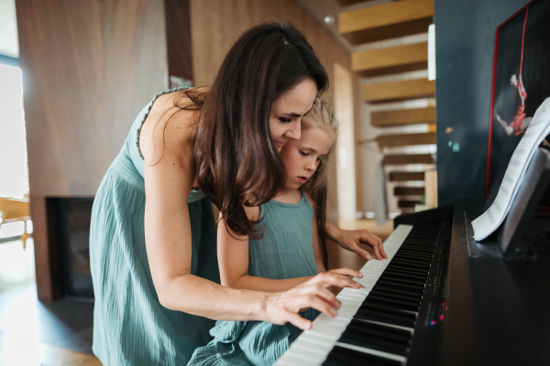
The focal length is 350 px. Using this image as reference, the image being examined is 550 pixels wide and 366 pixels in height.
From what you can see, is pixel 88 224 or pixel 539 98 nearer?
pixel 539 98

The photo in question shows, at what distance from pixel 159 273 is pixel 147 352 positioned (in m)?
0.43

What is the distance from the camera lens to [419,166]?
19.6 feet

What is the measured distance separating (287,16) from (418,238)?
3460 millimetres

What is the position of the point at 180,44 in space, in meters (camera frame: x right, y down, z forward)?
(-0.61, -0.89, 2.26)

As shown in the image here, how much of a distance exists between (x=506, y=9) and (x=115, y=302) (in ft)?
5.67

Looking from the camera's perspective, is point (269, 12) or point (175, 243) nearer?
point (175, 243)

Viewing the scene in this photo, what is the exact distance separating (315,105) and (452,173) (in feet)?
2.43

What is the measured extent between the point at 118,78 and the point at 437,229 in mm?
2087

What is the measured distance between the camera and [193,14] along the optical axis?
248 cm

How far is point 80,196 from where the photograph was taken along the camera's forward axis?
253cm

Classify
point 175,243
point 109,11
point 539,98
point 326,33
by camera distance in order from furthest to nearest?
point 326,33 → point 109,11 → point 539,98 → point 175,243

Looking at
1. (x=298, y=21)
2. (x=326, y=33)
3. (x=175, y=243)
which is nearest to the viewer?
(x=175, y=243)

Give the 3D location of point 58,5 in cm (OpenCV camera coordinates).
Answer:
(-151, -124, 243)

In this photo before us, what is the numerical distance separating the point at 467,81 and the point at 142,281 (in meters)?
1.45

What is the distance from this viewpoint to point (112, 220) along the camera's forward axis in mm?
1056

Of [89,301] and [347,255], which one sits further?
[347,255]

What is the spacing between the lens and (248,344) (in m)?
0.84

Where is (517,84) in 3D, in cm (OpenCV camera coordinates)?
(81, -33, 117)

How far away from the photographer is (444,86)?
1.50 m

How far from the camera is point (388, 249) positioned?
1065mm

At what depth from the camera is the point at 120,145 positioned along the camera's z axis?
2.31 meters

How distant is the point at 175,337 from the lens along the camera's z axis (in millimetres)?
1019
